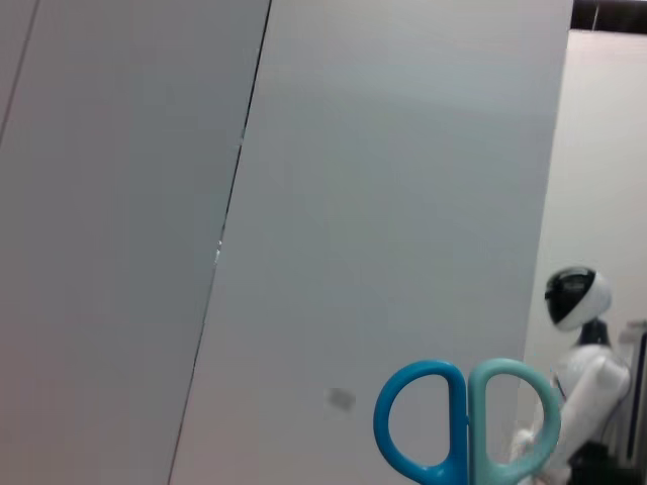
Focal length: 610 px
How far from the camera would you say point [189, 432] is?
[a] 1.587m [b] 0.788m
b
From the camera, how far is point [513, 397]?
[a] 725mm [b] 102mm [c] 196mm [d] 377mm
a
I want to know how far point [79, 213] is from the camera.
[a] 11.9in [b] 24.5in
b
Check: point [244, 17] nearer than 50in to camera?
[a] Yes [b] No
a
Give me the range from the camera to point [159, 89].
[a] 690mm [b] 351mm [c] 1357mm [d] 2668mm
a
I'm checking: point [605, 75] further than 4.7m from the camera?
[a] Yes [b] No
b
